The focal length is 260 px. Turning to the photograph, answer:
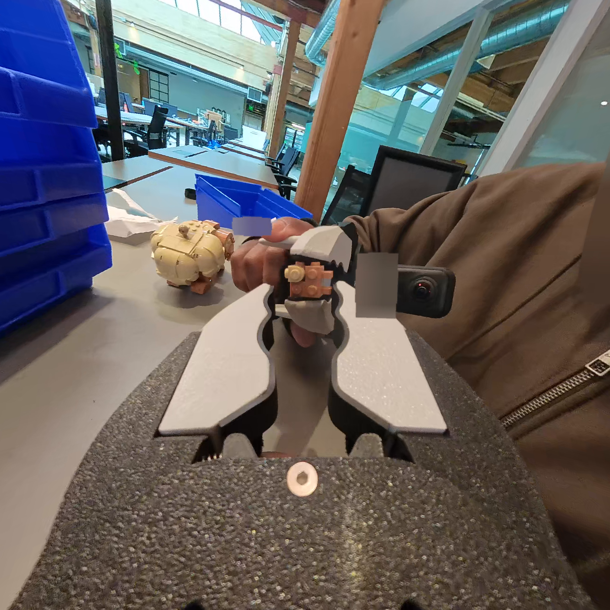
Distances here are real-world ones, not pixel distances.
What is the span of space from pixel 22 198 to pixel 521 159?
96.64 inches

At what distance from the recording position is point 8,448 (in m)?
0.146

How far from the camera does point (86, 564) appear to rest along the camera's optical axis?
0.131 ft

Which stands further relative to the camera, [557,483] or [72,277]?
[72,277]

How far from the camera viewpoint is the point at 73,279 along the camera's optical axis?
23.1cm

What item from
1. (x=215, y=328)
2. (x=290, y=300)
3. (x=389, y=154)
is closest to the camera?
(x=215, y=328)

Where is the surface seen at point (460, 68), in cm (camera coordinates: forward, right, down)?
(230.0, 140.1, -212.6)

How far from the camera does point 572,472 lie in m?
0.171

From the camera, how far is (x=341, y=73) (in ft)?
4.331

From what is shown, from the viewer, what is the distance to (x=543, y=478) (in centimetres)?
17.8

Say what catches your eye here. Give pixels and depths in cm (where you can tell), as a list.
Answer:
- open blue bin (244, 204)
- table (99, 346): 22.0 cm
- small brown lego assembly (308, 279): 13.1 cm
- tan rounded lego model (186, 254): 27.3 cm

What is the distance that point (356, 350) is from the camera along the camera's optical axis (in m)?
0.085

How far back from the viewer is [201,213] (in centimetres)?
73.0

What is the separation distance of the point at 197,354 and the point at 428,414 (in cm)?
7.0

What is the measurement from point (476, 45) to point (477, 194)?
3.104 metres

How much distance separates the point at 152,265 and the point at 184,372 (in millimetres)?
333

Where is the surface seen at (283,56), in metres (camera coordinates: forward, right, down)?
(4.934, -0.413, -4.799)

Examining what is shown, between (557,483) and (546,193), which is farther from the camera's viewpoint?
(546,193)
